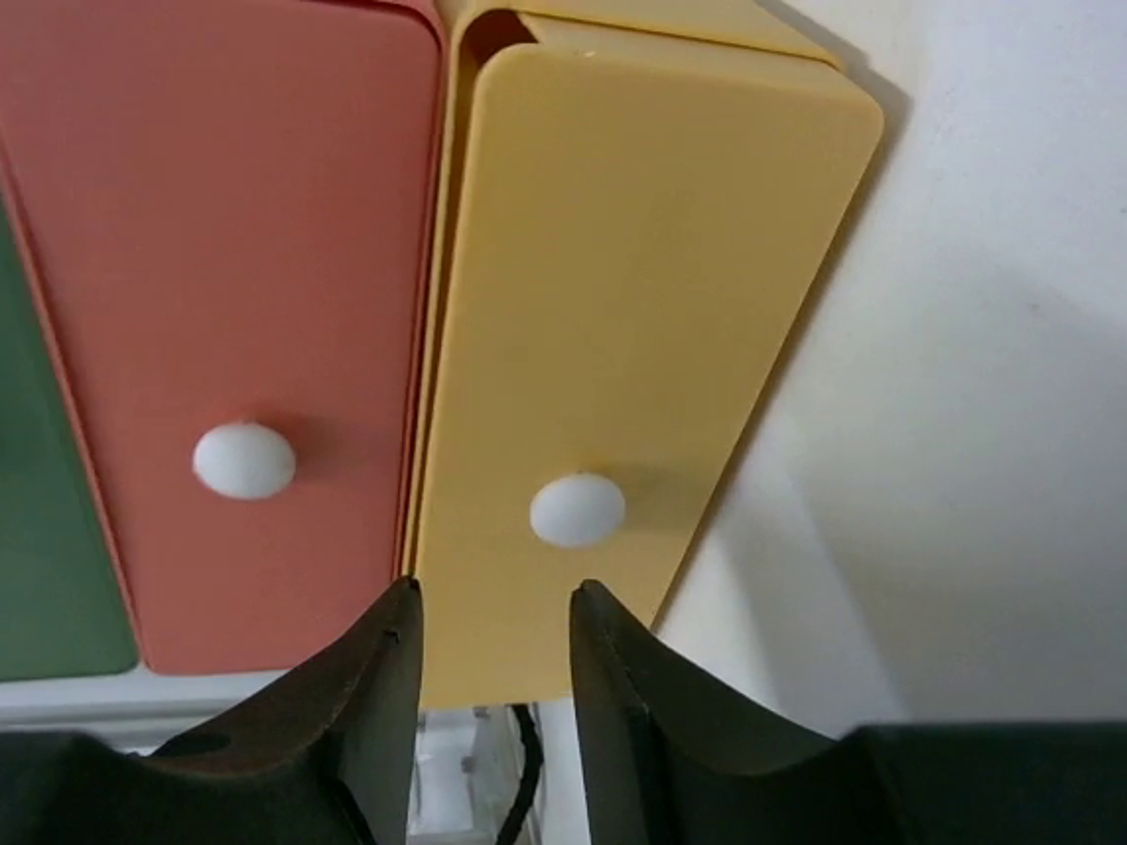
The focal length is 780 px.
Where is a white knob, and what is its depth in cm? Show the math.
Pixel: (578, 511)
Endpoints: (530, 510), (625, 510)
Span in pixels = 625 - 530 = 95 px
Actual span ≈ 2.1 cm
Distance from the camera = focal length * actual span / span in pixels = 780 * 2.1 / 95 = 17.2 cm
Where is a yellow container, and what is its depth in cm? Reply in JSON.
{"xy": [657, 162], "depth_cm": 12.8}
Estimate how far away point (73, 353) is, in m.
0.15
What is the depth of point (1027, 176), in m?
0.11
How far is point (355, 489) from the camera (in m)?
0.19
